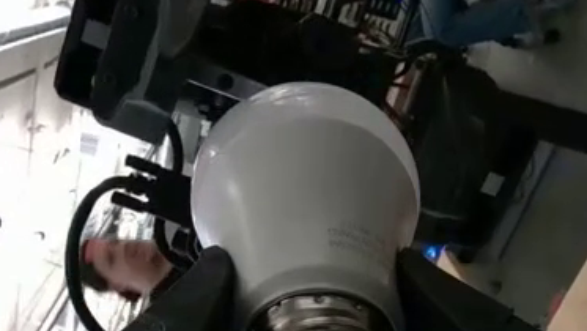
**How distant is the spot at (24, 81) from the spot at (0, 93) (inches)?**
~15 in

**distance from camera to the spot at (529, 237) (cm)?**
~230 cm

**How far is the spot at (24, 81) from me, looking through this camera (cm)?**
~407 cm

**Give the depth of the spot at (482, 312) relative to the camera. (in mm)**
~74 mm

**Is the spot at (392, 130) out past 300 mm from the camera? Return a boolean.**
false

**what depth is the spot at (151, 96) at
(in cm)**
~18 cm

